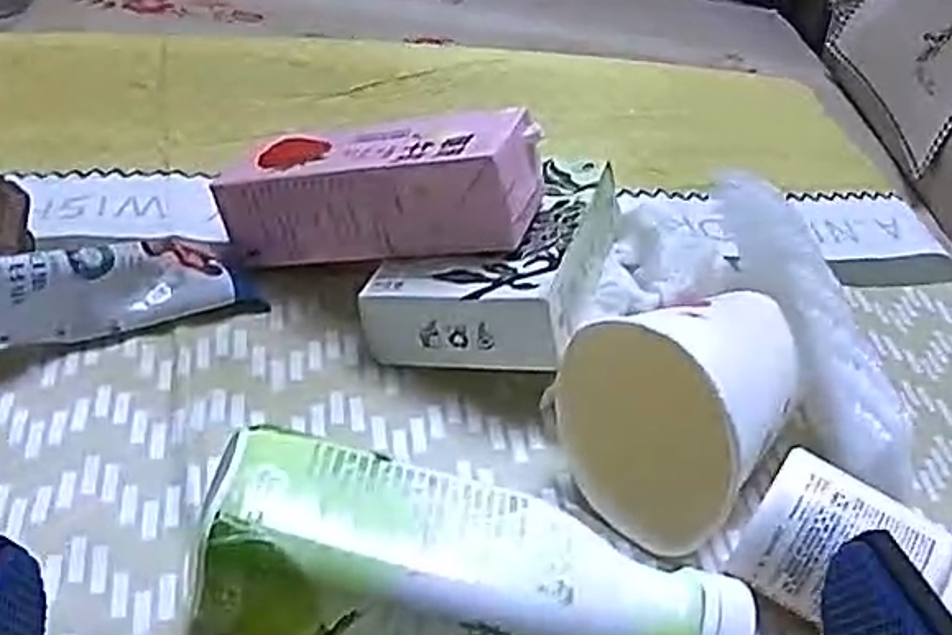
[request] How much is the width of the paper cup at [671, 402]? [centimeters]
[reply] 7.8 cm
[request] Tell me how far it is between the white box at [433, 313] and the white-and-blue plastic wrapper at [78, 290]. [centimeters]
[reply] 12.8 cm
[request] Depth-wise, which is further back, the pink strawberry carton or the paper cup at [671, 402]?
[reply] the pink strawberry carton
